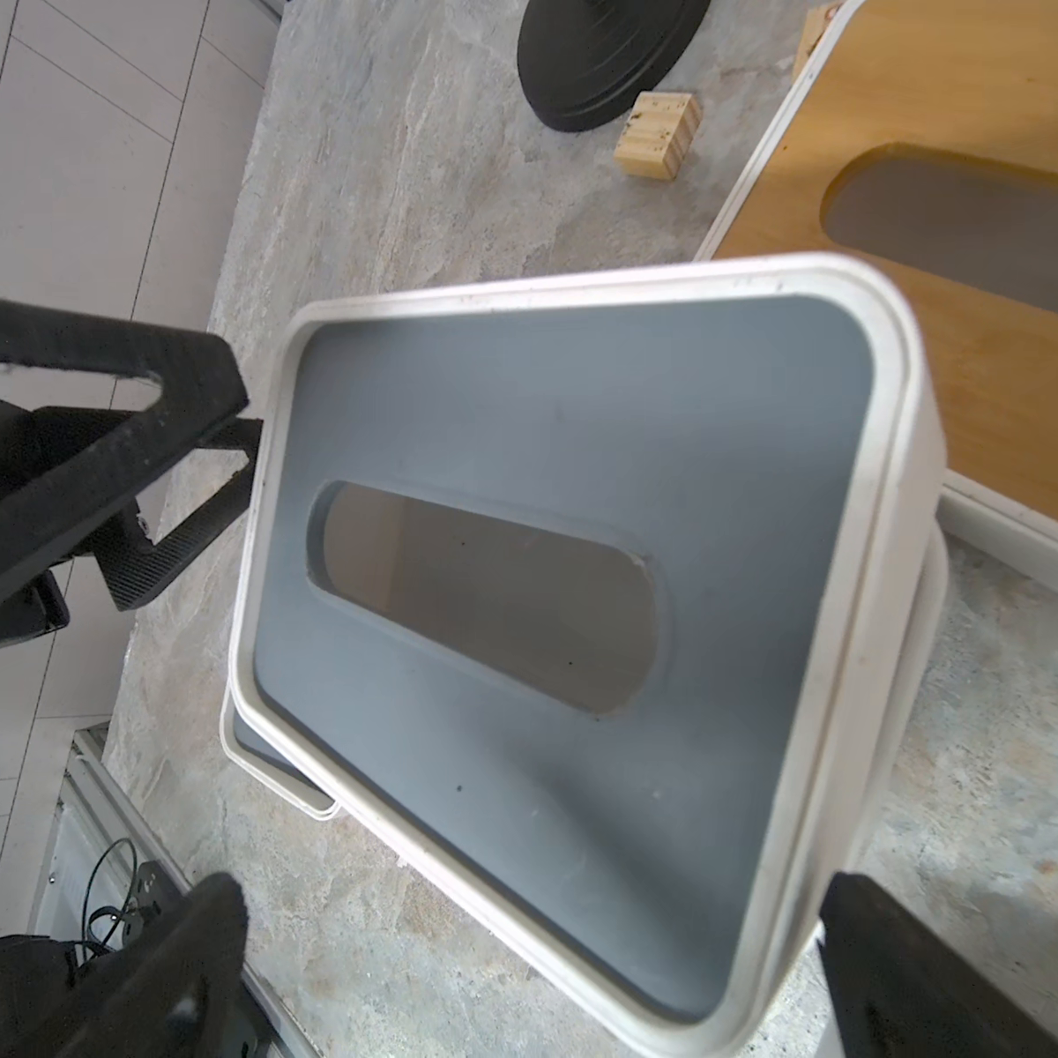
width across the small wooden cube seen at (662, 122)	33mm
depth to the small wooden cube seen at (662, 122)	281mm
